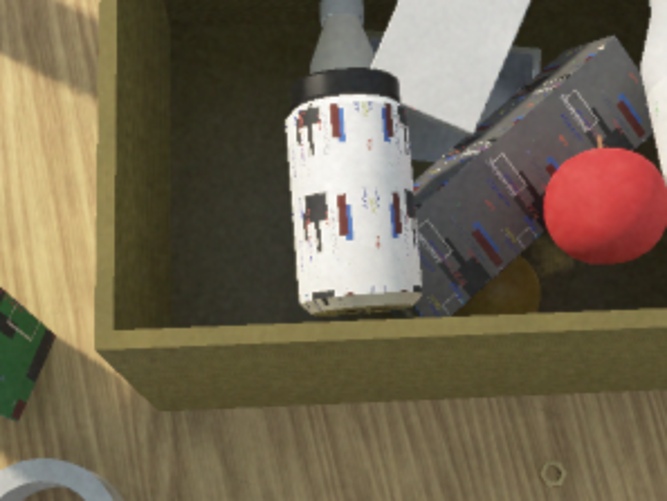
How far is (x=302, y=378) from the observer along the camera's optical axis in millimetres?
656

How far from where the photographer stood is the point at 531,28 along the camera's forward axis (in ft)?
2.759

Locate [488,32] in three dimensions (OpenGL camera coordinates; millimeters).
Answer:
(97, 136, -690)

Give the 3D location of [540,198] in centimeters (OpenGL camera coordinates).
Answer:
(12.7, 3.2, -67.4)

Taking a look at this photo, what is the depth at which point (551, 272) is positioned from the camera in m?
0.787

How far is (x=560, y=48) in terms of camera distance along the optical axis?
83.6 cm

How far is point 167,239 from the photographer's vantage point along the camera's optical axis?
77.1 cm

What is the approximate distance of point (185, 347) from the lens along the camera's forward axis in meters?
0.552

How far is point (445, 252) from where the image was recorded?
25.94 inches

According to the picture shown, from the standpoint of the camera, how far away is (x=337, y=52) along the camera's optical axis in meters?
0.731

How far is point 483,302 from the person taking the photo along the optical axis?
71.8 centimetres
